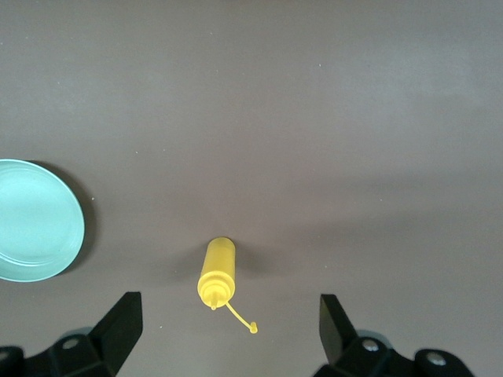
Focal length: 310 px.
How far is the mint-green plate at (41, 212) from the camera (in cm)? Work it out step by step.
Real span: about 18.1 cm
Opposite edges: (42, 168), (42, 279)
Span in pixels = 279 - 168 = 111 px
Depth = focal length * real span / span in pixels = 310 * 18.1 / 111 = 50.5 cm
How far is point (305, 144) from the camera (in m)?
0.492
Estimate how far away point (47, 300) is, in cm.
52.2
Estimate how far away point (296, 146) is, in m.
0.491
